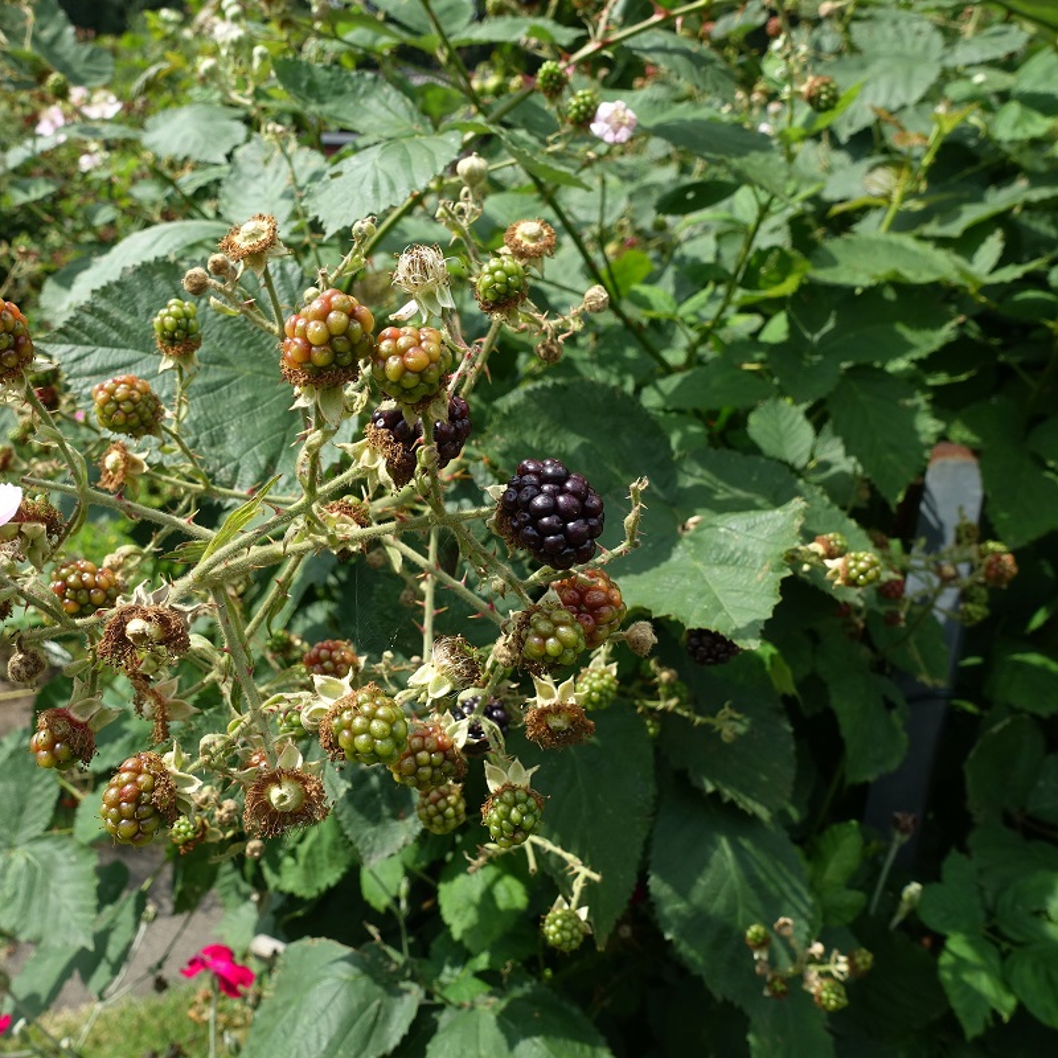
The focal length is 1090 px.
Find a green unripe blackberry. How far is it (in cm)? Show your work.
Position in the image: (327, 340)
Opposite edges: (288, 381), (360, 304)
Span in the image = √((360 − 288)² + (381 − 304)²) = 105 px
Physical span ≈ 1.7 cm
Depth = focal length × physical span / span in the image = 1090 × 1.7 / 105 = 17.6 cm
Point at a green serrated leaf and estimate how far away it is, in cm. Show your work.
Position in the image: (603, 810)
Opposite edges: (603, 714), (603, 943)
Span in the image = 943 − 714 = 229 px
Physical span ≈ 5.9 cm
Depth = focal length × physical span / span in the image = 1090 × 5.9 / 229 = 28.1 cm
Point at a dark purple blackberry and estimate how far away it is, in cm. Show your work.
Position in the image: (550, 515)
Opposite edges: (513, 475), (593, 556)
Span in the image = √((593 − 513)² + (556 − 475)²) = 114 px
Physical span ≈ 2.1 cm
Depth = focal length × physical span / span in the image = 1090 × 2.1 / 114 = 20.1 cm
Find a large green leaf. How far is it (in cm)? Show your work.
Position in the image: (217, 389)
Opposite edges: (83, 303), (294, 443)
Span in the image = √((294 − 83)² + (443 − 303)²) = 253 px
Physical span ≈ 6.4 cm
Depth = focal length × physical span / span in the image = 1090 × 6.4 / 253 = 27.6 cm
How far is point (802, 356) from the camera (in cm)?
37.1
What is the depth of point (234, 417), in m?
0.27
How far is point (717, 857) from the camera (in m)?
0.31
